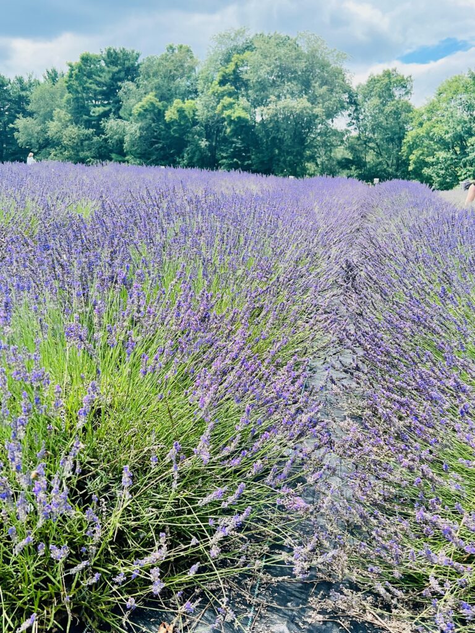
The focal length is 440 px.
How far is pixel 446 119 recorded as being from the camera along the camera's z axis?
25.3 m

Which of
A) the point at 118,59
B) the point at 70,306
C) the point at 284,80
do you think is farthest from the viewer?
the point at 118,59

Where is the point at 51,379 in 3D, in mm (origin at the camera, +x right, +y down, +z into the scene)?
(-618, 210, 1444)

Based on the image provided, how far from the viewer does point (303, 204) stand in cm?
584

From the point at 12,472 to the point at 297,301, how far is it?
6.23 ft

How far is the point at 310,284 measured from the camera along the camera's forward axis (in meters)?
2.86

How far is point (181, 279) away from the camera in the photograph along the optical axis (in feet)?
7.46

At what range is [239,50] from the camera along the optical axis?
27.6 metres

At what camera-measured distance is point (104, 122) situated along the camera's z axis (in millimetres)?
27562

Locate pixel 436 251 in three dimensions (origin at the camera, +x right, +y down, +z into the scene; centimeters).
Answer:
(168, -54, 367)

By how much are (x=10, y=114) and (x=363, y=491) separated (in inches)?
1531

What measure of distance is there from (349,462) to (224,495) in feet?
2.14

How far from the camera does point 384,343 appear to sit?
2.24 m

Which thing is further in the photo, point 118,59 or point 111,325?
point 118,59

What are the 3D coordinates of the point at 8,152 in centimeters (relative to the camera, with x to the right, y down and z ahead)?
(-1634, -1174, 3116)

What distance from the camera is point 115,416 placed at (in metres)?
1.48

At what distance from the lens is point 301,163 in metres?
24.6

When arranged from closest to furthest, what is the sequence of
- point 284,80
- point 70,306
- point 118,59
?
point 70,306
point 284,80
point 118,59

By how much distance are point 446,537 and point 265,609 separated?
559 millimetres

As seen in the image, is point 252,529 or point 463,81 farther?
point 463,81

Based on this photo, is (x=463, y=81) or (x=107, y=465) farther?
(x=463, y=81)

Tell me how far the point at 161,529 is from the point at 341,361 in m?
1.52

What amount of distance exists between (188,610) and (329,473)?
0.68 m
